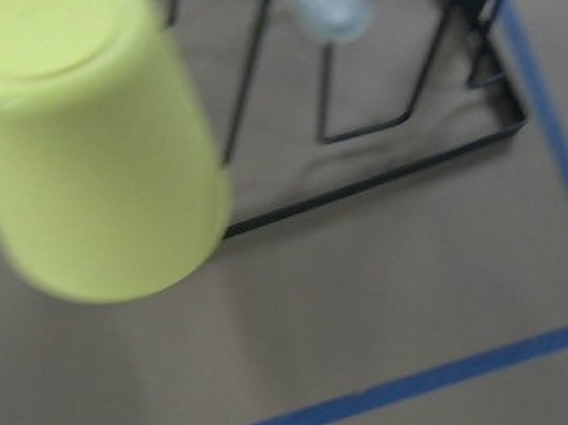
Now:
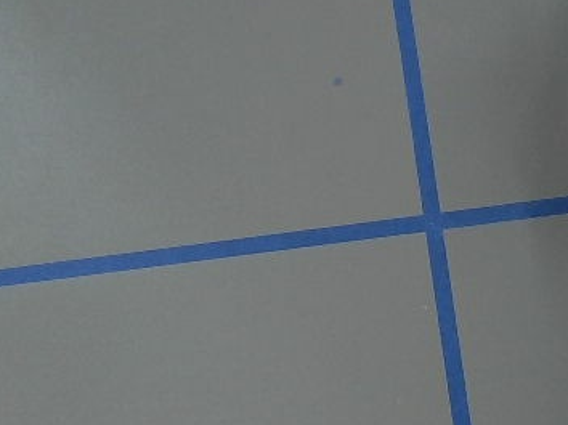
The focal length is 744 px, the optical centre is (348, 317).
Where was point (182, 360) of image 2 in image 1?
out of view
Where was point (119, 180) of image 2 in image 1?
out of view
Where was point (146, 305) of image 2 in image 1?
out of view
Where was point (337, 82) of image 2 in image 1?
out of view
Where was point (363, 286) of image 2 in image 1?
out of view
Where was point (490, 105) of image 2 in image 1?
out of view
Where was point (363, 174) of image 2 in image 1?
out of view
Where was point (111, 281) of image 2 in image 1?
out of view
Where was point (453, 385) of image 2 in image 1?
out of view
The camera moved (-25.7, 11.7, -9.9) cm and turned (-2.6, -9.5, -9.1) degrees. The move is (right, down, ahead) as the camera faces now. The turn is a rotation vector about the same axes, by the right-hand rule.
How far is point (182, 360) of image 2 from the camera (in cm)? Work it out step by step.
Match in image 1: out of view, so can't triangulate
Depth ≈ 42.9 cm
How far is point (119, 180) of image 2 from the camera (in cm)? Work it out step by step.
Match in image 1: out of view, so can't triangulate
Depth ≈ 44.1 cm
